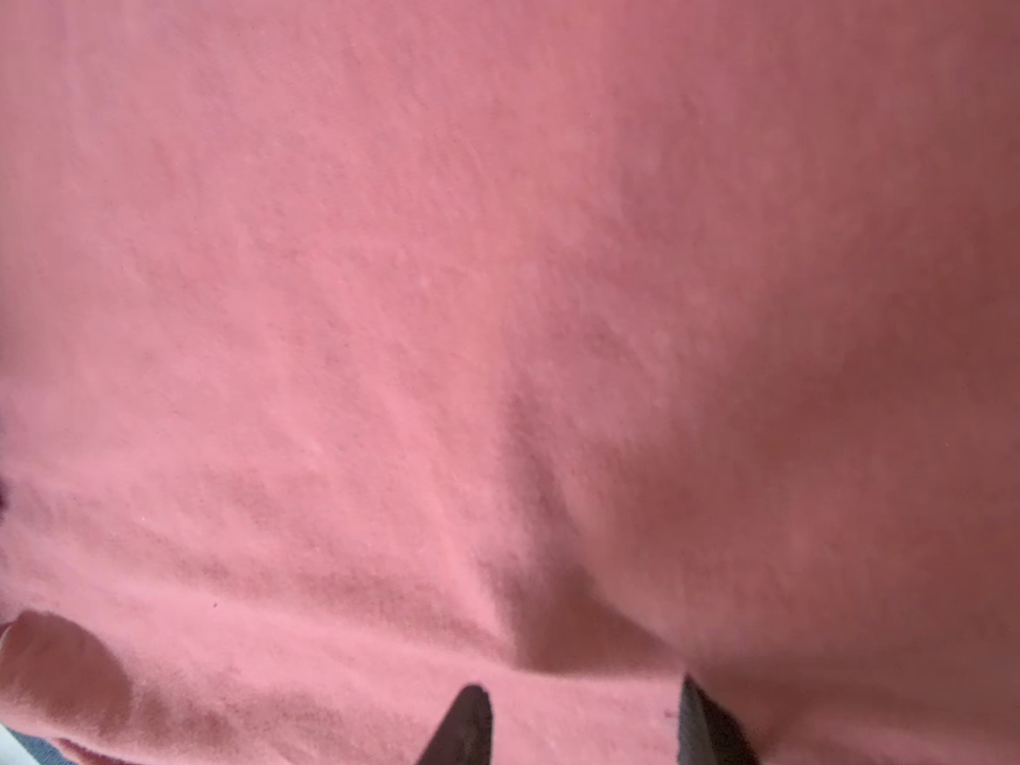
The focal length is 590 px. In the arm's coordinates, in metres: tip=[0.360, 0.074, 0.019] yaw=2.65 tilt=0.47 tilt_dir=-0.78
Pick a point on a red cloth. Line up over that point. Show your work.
Red cloth: pixel (607, 281)
Going straight down, the gripper lands at: (589, 689)
Offset right in the image ≈ 0.003 m
Offset up in the image ≈ 0.066 m
Image right, in the arm's axes = (cos(yaw), sin(yaw)) = (cos(2.65), sin(2.65)) = (-0.882, 0.472)
Image up, in the arm's axes = (-sin(yaw), cos(yaw)) = (-0.472, -0.882)
Move = offset right · image right + offset up · image up = 0.003 · (-0.882, 0.472) + 0.066 · (-0.472, -0.882) = (-0.034, -0.057) m
New position = tip + move = (0.360, 0.074) + (-0.034, -0.057) = (0.326, 0.017) m
Distance to move = √((-0.034)² + (-0.057)²) = 0.066 m
Lined up before the move (within 0.02 m)? 0.066 ≥ 0.02, so no
